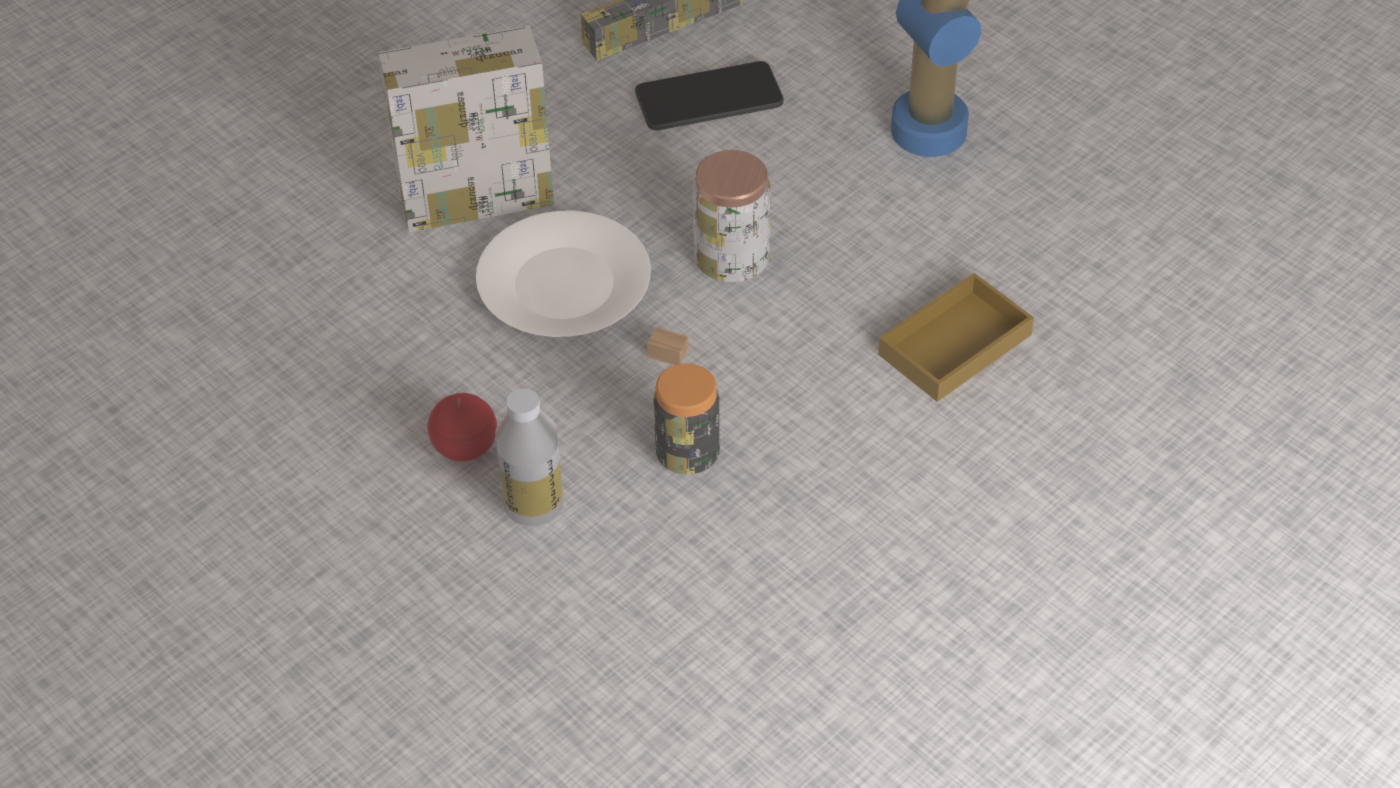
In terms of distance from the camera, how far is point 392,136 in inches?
92.92

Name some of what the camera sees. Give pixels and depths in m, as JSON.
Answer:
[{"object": "bottle", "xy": [529, 461], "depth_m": 2.092}, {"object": "jar", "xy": [687, 419], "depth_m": 2.140}]

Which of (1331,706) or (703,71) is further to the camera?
(703,71)

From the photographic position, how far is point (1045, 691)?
80.21 inches

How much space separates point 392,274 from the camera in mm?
2388

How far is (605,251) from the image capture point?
239.6 cm

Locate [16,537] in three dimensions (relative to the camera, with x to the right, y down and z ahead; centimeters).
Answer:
(-65.4, 13.7, 216.5)

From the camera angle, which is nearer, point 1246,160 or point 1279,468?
point 1279,468

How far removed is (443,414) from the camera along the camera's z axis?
2182 millimetres

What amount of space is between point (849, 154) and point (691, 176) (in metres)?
0.178

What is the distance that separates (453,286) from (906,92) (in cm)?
55.5

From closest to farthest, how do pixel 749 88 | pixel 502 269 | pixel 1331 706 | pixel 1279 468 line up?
pixel 1331 706 < pixel 1279 468 < pixel 502 269 < pixel 749 88

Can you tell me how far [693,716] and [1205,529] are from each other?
1.737 feet

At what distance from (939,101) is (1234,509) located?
572 millimetres

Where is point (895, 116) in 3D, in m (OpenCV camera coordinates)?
(0.215, -0.306, 2.491)

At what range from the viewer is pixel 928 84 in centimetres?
243.6

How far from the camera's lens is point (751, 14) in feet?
8.721

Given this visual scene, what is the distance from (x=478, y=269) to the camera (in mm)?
2363
